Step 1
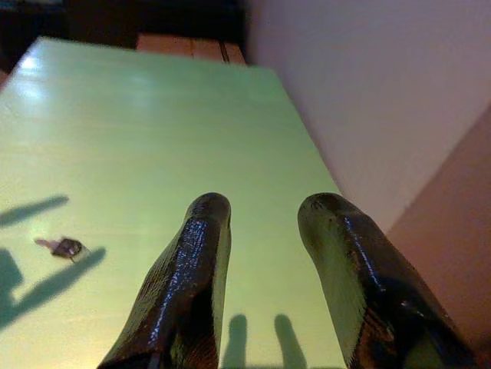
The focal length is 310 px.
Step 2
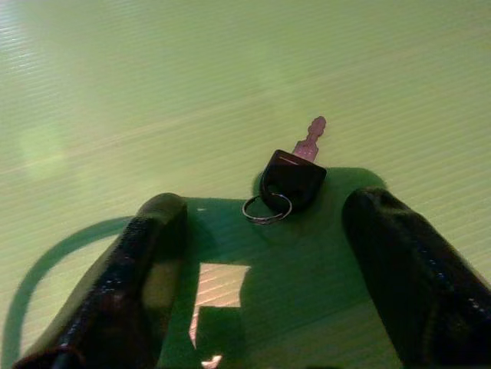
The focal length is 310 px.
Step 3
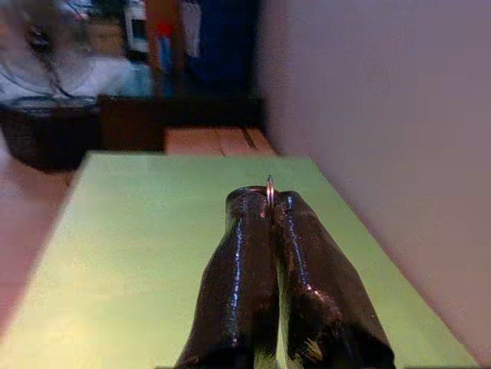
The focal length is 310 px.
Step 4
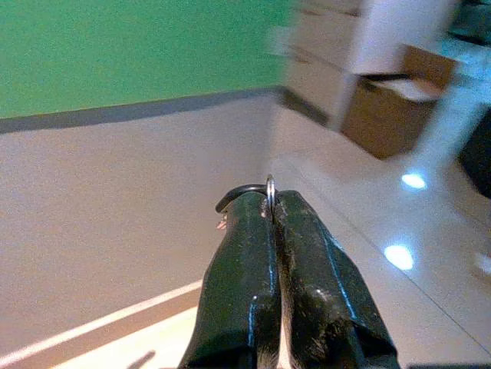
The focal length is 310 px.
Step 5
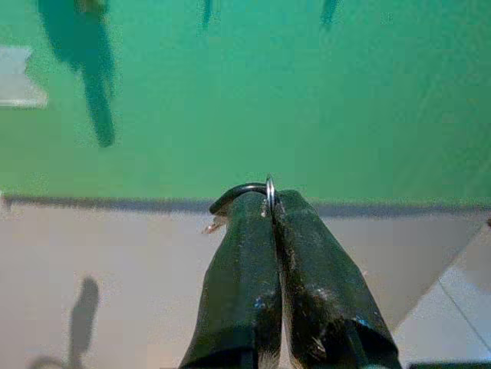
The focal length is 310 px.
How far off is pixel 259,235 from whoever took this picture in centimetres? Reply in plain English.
Seen from the camera, pixel 259,235 lies at a depth of 7.1 cm.
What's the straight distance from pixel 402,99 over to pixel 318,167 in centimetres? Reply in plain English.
The estimated distance from pixel 318,167 to pixel 402,99 is 9.4 cm.
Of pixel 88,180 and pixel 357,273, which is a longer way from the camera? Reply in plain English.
Of pixel 88,180 and pixel 357,273, the one sitting further away is pixel 88,180.
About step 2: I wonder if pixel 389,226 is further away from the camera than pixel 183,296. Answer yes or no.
No.
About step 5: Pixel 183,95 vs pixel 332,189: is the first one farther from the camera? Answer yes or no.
No.
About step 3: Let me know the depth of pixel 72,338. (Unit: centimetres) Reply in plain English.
The estimated depth of pixel 72,338 from the camera is 28.3 cm.
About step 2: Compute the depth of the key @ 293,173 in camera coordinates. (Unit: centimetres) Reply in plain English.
The picture puts the key @ 293,173 at a depth of 10.7 cm.
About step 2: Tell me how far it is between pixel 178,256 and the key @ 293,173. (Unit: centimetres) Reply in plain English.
The key @ 293,173 lies at a distance from pixel 178,256 of about 4.7 cm.
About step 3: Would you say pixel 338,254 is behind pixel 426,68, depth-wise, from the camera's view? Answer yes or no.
No.
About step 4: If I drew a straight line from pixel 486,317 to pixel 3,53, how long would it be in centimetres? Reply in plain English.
A straight line from pixel 486,317 to pixel 3,53 would be 119.1 cm long.
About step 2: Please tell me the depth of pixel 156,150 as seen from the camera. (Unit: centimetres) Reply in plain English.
The distance from the camera to pixel 156,150 is 12.0 cm.
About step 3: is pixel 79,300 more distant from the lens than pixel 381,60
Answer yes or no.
No.
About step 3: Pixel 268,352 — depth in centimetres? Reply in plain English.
Pixel 268,352 lies at roughly 6.3 cm from the camera.
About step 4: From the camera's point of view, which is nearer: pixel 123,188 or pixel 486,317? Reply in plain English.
Measured from the camera, the closer of pixel 123,188 and pixel 486,317 is pixel 123,188.
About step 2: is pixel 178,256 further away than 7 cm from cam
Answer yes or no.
Yes.
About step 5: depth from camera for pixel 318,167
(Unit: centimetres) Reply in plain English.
Seen from the camera, pixel 318,167 lies at a depth of 30.1 cm.
